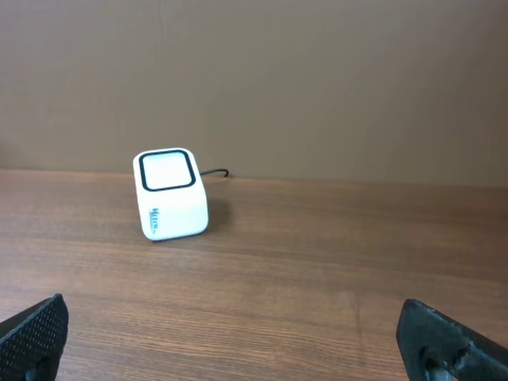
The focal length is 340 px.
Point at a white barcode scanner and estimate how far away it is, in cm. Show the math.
Location: (168, 184)
Edge pixels: (138, 198), (203, 188)
Apparent size = sqrt((203 - 138)^2 + (198 - 188)^2) = 66 px
True size: about 8.5 cm
Depth = focal length * true size / apparent size = 340 * 8.5 / 66 = 43.8 cm
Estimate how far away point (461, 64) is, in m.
0.506
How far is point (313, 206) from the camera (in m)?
0.538
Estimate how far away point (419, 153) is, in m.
0.576
